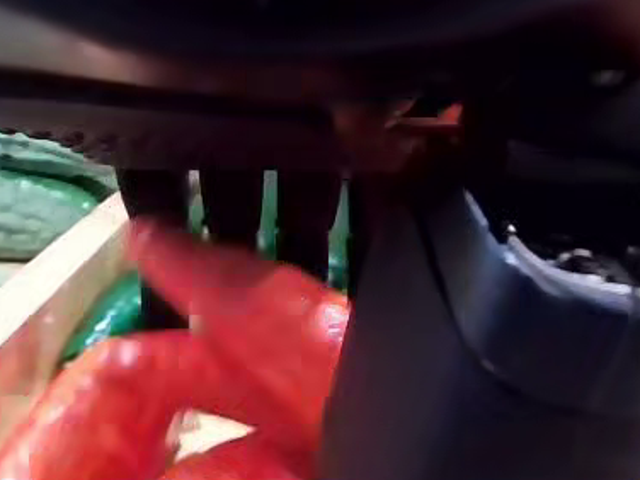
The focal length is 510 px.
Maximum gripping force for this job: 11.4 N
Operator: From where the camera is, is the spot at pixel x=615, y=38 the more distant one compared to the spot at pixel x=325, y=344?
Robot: No.
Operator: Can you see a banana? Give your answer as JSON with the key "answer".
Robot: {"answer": "no"}
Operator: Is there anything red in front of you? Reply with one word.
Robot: Yes
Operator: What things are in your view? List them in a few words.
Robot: Red peppers, green vegetables, a pale divider, dark gripper parts
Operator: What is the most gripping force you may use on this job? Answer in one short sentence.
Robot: The maximum gripping force is 11.4 N.
